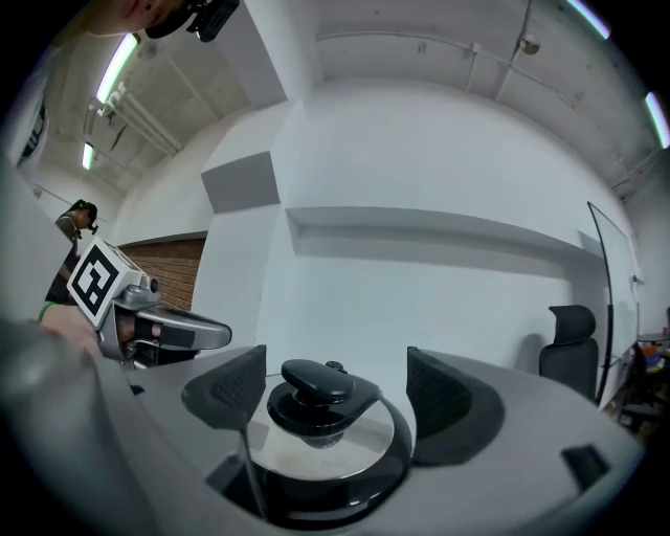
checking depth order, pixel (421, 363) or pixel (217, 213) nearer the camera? pixel (421, 363)
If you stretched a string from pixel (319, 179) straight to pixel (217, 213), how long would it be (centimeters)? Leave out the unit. 51.9
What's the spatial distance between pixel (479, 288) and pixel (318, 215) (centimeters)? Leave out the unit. 73.9
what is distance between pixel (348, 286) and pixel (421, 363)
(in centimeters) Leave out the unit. 56.5
